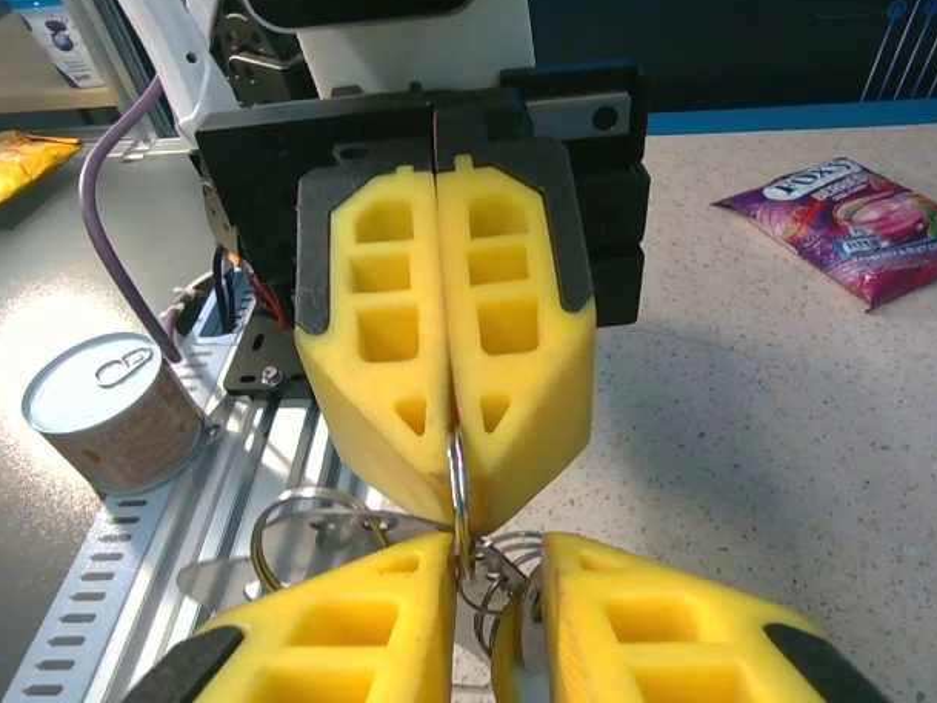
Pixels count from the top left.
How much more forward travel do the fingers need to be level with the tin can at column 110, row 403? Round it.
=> 0.20 meters
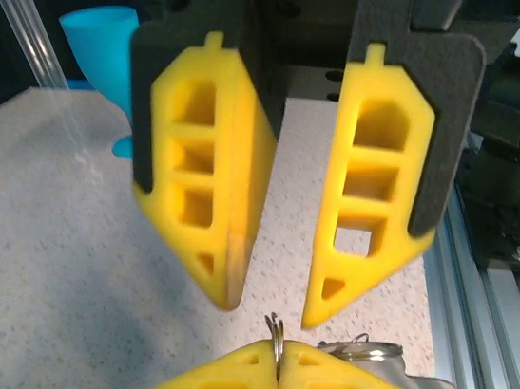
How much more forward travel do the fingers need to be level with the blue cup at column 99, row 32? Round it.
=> 0.37 meters
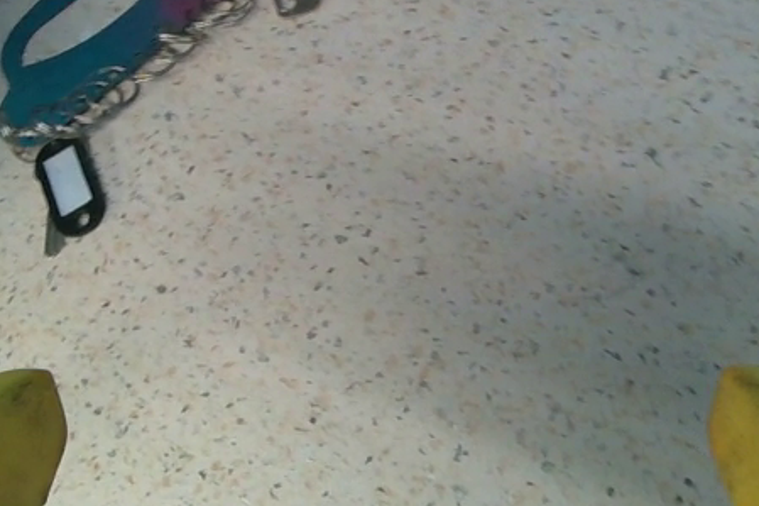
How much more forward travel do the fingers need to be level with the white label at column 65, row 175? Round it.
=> 0.18 meters
